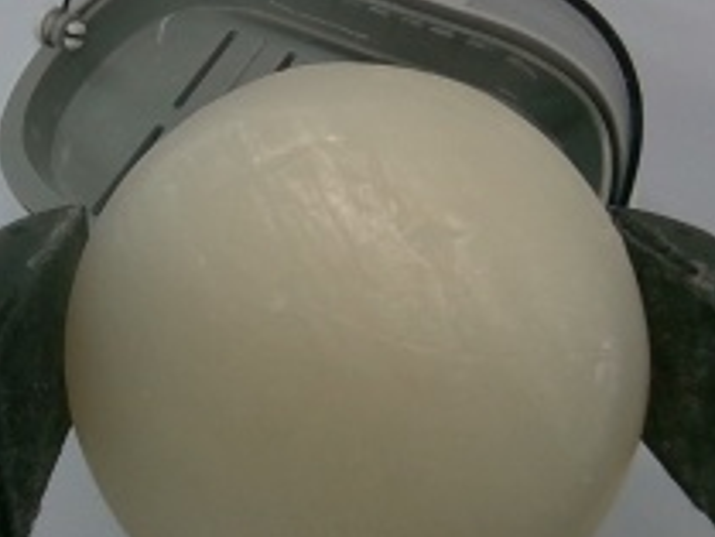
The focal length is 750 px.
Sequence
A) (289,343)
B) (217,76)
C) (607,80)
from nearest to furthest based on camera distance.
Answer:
1. (289,343)
2. (607,80)
3. (217,76)

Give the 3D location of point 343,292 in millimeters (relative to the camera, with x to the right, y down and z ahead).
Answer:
(-2, 2, 77)

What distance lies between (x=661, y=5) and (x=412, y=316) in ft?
0.495

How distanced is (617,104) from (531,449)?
9.0cm

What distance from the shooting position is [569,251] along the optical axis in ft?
0.268

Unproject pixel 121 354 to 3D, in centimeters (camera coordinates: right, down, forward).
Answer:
(-2.6, 0.9, 8.1)

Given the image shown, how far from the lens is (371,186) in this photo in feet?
0.255

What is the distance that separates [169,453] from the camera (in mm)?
80

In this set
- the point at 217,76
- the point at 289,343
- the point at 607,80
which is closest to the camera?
the point at 289,343

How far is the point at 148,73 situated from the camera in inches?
6.58

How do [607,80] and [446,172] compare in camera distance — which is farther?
[607,80]

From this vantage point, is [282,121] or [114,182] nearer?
[282,121]

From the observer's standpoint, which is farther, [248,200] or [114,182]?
[114,182]

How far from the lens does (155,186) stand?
8.1 cm

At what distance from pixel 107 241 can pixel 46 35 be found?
0.316 feet

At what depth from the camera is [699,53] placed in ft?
0.609

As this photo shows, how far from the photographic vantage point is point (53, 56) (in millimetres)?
156

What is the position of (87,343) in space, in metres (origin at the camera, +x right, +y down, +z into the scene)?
(-0.031, 0.009, 0.083)

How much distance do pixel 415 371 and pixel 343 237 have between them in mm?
15

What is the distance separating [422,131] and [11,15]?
0.631 feet

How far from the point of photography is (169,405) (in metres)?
0.079

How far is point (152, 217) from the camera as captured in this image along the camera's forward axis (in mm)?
80
